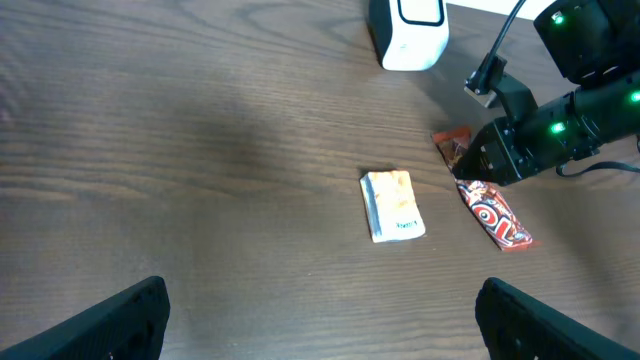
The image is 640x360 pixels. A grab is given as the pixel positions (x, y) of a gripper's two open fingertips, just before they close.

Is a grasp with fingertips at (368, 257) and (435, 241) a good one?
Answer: No

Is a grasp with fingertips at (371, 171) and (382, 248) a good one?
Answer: Yes

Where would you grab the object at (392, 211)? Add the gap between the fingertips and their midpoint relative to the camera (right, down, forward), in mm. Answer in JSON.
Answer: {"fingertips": [[350, 197], [414, 185]], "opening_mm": 86, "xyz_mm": [70, 12, 373]}

